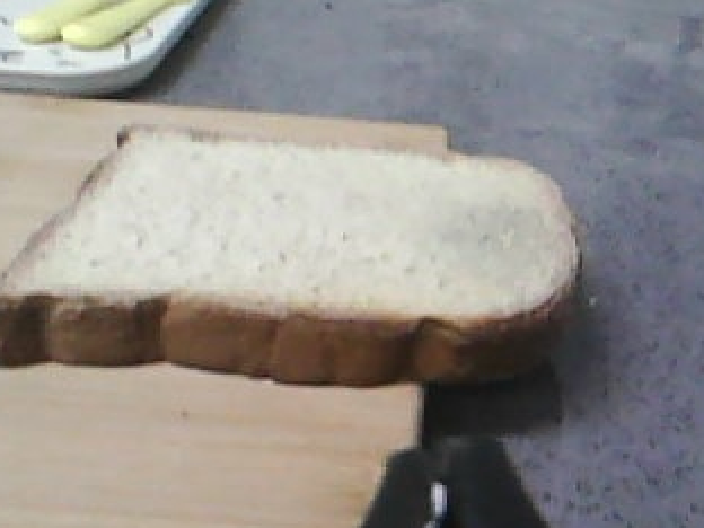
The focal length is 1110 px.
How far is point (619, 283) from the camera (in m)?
0.346
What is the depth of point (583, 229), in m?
0.380
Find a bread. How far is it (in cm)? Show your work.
Position in the image: (289, 262)
Endpoints: (29, 243), (576, 277)
Span in pixels = √((576 - 29)² + (277 - 243)²) = 548 px
Actual span ≈ 13.6 cm
Distance from the camera = focal length · actual span / span in pixels = 1110 · 13.6 / 548 = 27.5 cm
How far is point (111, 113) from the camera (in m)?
0.402
